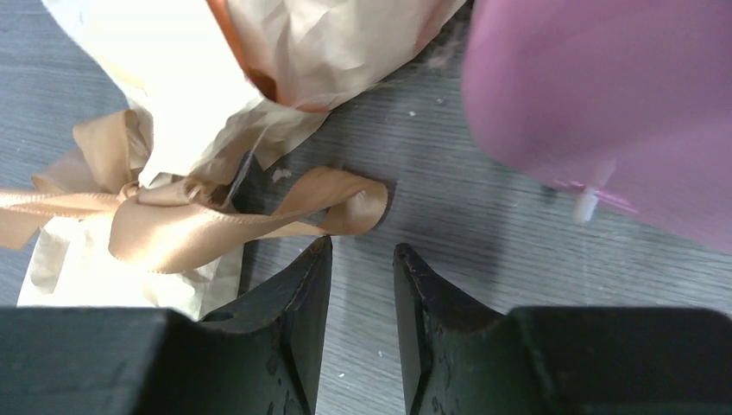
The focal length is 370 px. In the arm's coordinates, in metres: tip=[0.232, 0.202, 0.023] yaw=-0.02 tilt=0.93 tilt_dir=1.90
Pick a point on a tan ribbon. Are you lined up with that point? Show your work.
Tan ribbon: pixel (176, 231)
Where the gripper would land if it went straight down: (371, 247)
Error right in the picture ≈ -0.023 m
Error up in the picture ≈ 0.013 m
Picture right, in the arm's axes = (cos(yaw), sin(yaw)) = (cos(-0.02), sin(-0.02)) = (1.000, -0.020)
Picture up, in the arm's axes = (-sin(yaw), cos(yaw)) = (0.020, 1.000)
Move = error right · picture right + error up · picture up = -0.023 · (1.000, -0.020) + 0.013 · (0.020, 1.000) = (-0.023, 0.013) m
Target = tip + move = (0.232, 0.202) + (-0.023, 0.013) = (0.209, 0.215) m
Length of the move = √((-0.023)² + 0.013²) = 0.026 m
Lined up (within 0.02 m)? 0.026 ≥ 0.02, so no
